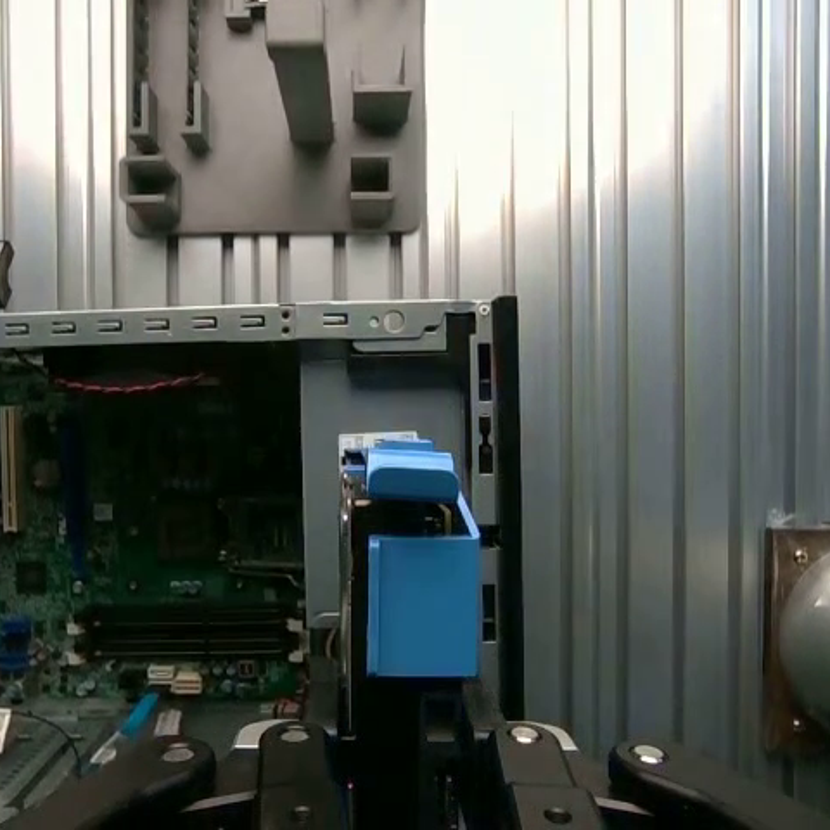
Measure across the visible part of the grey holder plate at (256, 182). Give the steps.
Real span ~ 19.4 cm
Edge pixels: (137, 118), (422, 118)
Span in the image = 422 - 137 = 285 px
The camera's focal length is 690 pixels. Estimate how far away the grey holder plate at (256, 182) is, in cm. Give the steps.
Distance from the camera = focal length * real span / span in the image = 690 * 19.4 / 285 = 47.0 cm
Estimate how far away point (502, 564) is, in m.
0.32
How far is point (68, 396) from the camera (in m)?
0.47
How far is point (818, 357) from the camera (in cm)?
47.7
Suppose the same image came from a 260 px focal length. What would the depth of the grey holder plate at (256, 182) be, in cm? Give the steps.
Distance from the camera = focal length * real span / span in the image = 260 * 19.4 / 285 = 17.7 cm
